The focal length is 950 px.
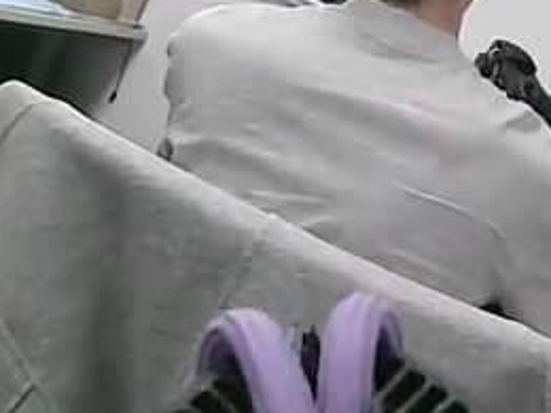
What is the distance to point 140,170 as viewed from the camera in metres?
0.587

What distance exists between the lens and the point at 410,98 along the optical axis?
81.2cm

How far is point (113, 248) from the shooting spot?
59.1 cm

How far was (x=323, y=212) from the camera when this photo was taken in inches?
30.62

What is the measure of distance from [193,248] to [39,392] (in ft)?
0.417

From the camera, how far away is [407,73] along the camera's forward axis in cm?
83.9

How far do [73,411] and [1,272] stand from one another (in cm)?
9.5

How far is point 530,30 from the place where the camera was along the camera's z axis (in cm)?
209.2

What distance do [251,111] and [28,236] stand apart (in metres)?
0.281

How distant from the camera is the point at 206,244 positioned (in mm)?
580

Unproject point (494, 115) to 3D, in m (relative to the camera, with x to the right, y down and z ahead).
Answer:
(0.191, -0.080, 0.818)

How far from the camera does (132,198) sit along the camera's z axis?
587 mm

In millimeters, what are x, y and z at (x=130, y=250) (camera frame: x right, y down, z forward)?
(-85, 26, 590)

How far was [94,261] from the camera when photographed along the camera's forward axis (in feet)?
1.948

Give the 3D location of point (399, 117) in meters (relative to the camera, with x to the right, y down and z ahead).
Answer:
(0.103, -0.075, 0.795)
